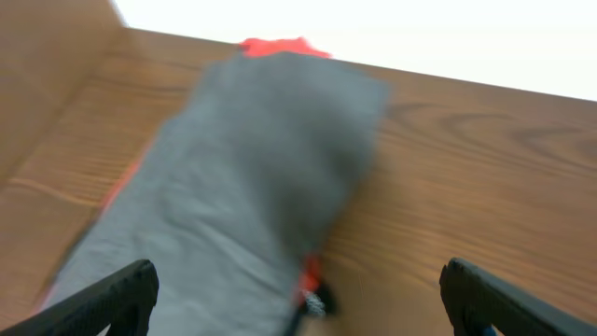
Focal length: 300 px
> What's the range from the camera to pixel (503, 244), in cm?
about 37.8 cm
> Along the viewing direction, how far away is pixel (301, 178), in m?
about 0.378 m
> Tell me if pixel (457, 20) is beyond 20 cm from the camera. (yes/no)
yes
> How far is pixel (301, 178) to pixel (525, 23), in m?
about 0.371 m
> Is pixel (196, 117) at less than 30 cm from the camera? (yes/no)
no
